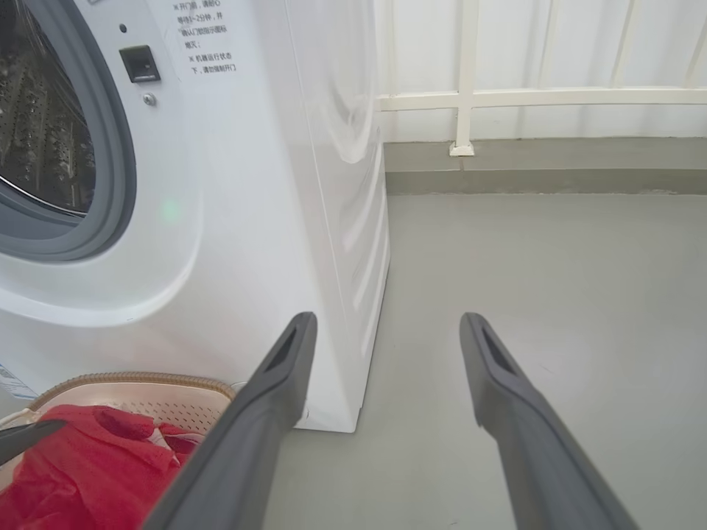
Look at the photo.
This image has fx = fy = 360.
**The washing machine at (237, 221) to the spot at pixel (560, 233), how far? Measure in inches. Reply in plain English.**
A straight line from the washing machine at (237, 221) to the spot at pixel (560, 233) would be 28.5 inches long.

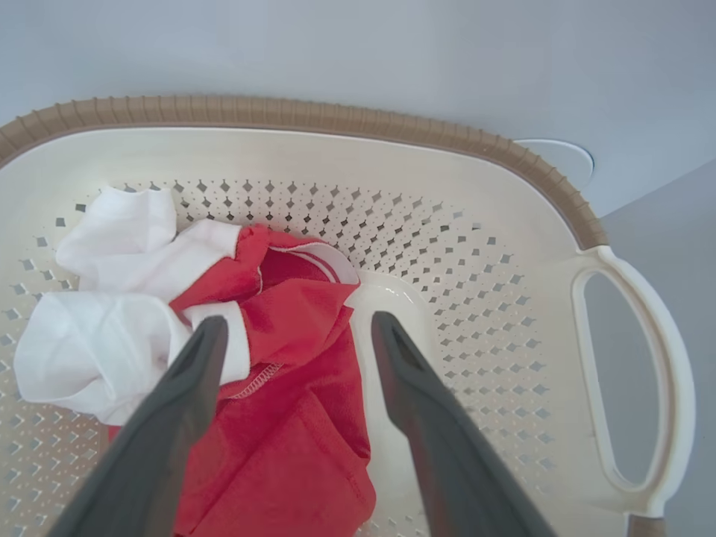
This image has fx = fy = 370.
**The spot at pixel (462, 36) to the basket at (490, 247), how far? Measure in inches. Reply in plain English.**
A straight line from the spot at pixel (462, 36) to the basket at (490, 247) would be 3.7 inches long.

